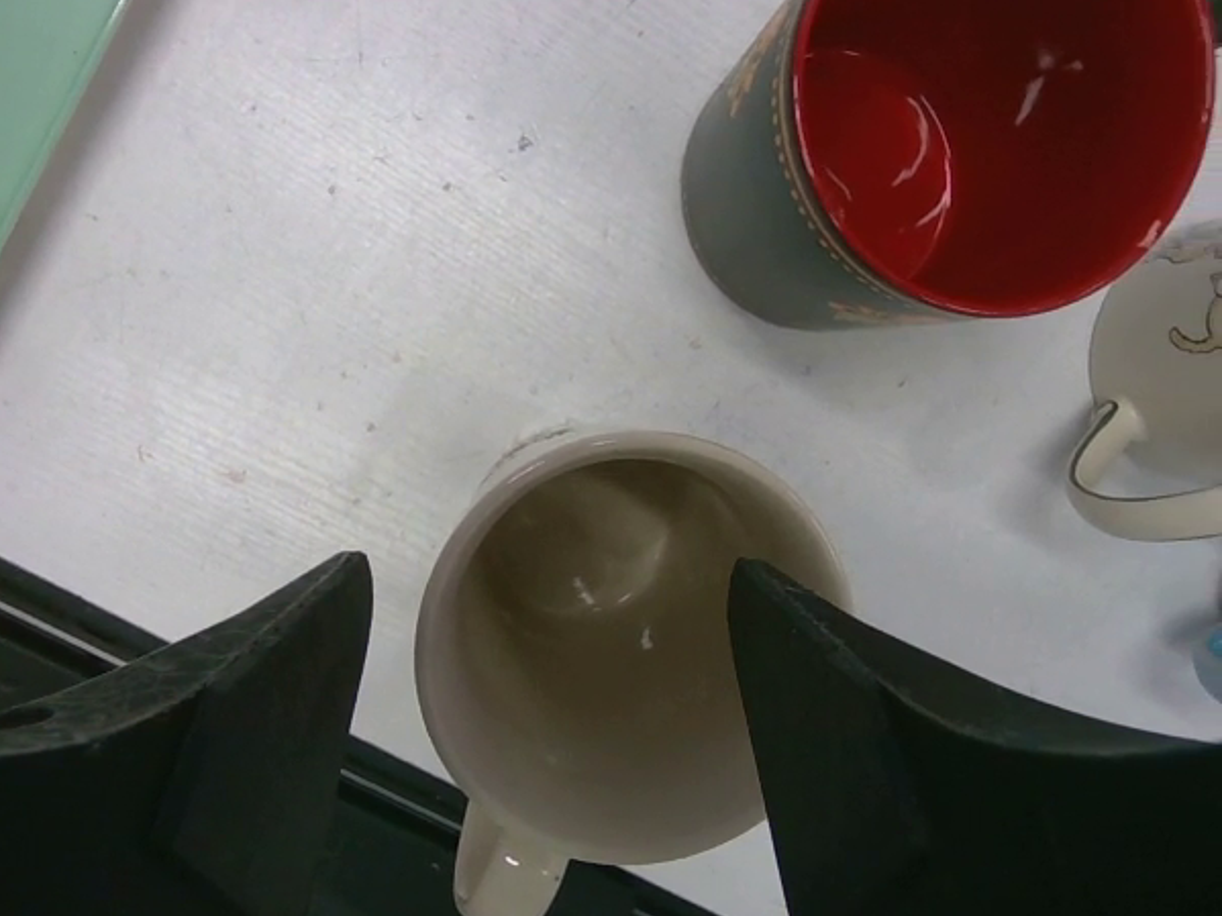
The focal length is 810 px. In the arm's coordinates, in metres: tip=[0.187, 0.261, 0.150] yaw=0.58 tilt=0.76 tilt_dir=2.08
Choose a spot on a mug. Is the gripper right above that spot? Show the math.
Mug: at (576, 680)
Going straight down, the gripper lands at: (528, 483)
Gap right in the image ≈ 0.013 m
Gap up in the image ≈ -0.054 m
Image right, in the arm's axes = (cos(yaw), sin(yaw)) = (cos(0.58), sin(0.58)) = (0.836, 0.548)
Image up, in the arm's axes = (-sin(yaw), cos(yaw)) = (-0.548, 0.836)
Move = gap right · image right + gap up · image up = 0.013 · (0.836, 0.548) + (-0.054) · (-0.548, 0.836) = (0.040, -0.038) m
Goal = tip + move = (0.187, 0.261) + (0.040, -0.038) = (0.227, 0.223) m
Distance to move = √(0.040² + (-0.038)²) = 0.055 m
Lined up (within 0.02 m)? 0.055 ≥ 0.02, so no
